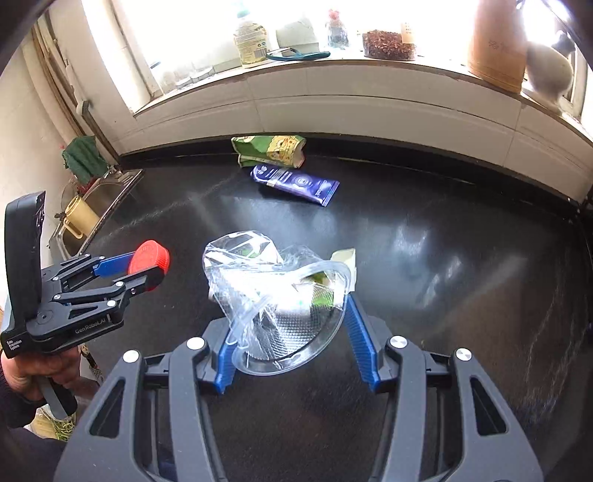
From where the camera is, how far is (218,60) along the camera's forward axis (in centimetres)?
36.3

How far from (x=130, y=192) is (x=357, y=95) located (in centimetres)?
61.5

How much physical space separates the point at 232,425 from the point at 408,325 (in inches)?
8.30

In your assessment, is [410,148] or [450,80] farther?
[410,148]

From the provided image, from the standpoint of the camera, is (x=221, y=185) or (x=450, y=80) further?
(x=221, y=185)

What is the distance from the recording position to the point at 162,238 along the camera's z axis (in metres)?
0.358

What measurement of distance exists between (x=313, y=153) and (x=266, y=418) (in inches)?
15.74

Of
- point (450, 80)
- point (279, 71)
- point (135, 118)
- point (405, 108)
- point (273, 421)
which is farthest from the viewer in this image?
point (135, 118)

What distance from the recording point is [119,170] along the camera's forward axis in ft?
1.984

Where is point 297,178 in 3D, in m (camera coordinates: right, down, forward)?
(0.002, -0.095, 0.342)

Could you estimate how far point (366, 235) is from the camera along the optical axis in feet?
0.901

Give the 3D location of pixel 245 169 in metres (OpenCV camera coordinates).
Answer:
(-0.098, -0.138, 0.415)

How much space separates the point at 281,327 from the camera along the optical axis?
0.124m

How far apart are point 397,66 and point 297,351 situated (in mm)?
340

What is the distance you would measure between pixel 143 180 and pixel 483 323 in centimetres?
78.2

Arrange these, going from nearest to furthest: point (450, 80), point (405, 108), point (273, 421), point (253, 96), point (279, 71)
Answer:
point (273, 421) < point (450, 80) < point (405, 108) < point (279, 71) < point (253, 96)

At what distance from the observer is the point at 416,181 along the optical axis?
310 mm

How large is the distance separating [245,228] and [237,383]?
207 millimetres

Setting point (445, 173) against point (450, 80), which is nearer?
point (450, 80)

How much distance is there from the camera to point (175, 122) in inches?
18.17

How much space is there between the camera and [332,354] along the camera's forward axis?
8.00 inches

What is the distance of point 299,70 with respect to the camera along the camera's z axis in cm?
27.8

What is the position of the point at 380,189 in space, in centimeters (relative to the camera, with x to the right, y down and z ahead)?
(12.3, -7.5, 31.3)
